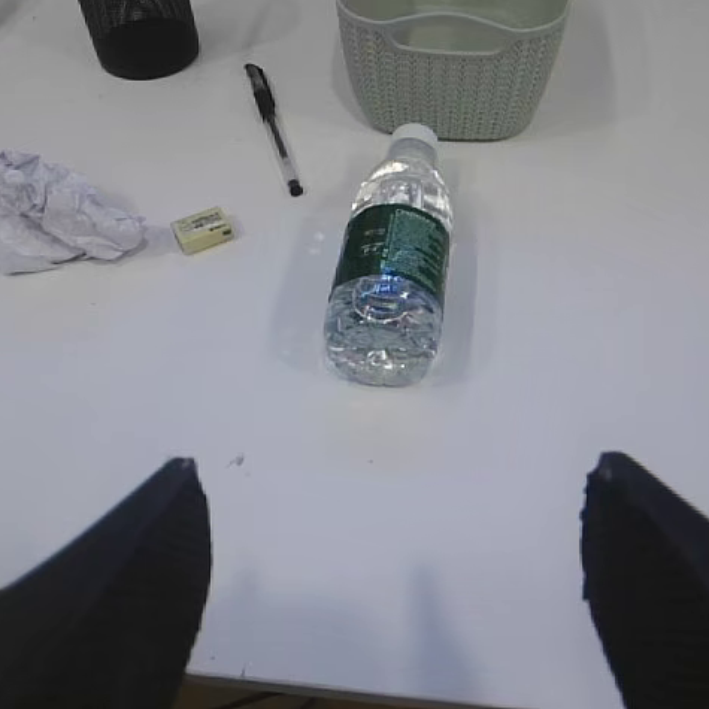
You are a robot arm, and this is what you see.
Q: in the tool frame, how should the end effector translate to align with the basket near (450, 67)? right by 43 millimeters; up by 29 millimeters
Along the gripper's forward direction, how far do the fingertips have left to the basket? about 386 millimeters
